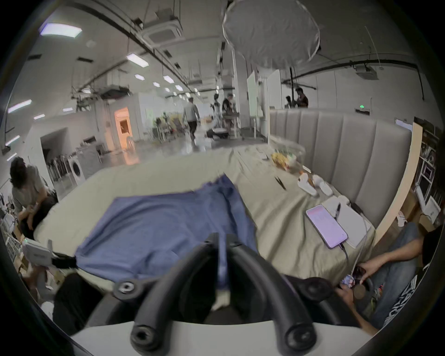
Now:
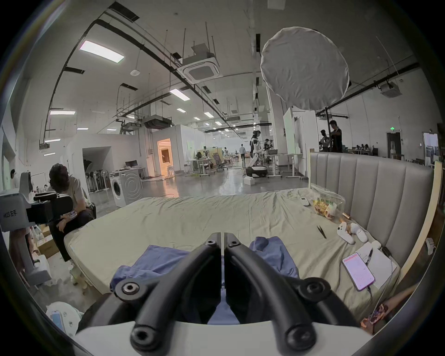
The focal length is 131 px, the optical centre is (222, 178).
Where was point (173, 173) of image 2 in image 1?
[133, 143]
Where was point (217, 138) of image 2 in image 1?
[178, 103]
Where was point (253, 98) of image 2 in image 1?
[217, 62]
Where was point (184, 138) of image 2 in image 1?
[142, 106]
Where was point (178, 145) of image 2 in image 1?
[136, 113]
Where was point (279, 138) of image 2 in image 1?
[242, 101]
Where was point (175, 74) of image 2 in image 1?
[134, 39]
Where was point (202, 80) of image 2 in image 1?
[162, 43]
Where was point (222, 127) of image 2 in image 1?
[183, 92]
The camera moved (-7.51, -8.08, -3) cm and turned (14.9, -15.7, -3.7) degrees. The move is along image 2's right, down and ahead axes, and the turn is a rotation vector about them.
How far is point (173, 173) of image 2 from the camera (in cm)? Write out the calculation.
In image 1: (133, 143)
Lens distortion: too large to triangulate
Depth by eye ≈ 710.7 cm
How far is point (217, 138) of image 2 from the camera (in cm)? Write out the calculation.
In image 1: (178, 103)
Lens distortion: too large to triangulate
Depth by eye ≈ 775.6 cm
